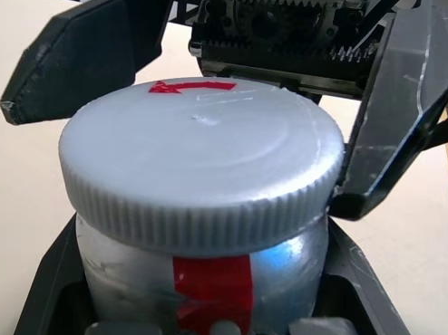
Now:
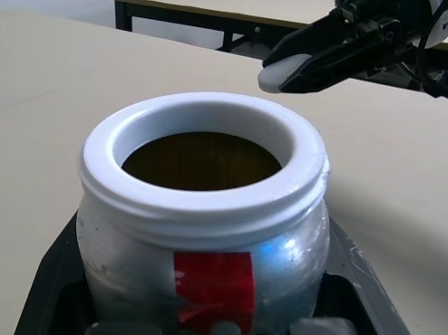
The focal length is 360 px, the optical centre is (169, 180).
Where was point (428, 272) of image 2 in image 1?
hidden
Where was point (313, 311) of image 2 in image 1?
on the gripper
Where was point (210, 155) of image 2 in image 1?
moved
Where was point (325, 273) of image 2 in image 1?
on the gripper
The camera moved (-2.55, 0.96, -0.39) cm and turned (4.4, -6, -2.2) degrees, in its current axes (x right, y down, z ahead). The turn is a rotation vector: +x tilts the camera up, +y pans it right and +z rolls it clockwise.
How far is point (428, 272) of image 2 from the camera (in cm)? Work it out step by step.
In image 1: hidden, so can't triangulate
Estimated depth ≈ 28.9 cm
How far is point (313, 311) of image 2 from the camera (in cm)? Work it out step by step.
In image 1: it moves with the camera, so can't triangulate
Estimated depth ≈ 8.4 cm
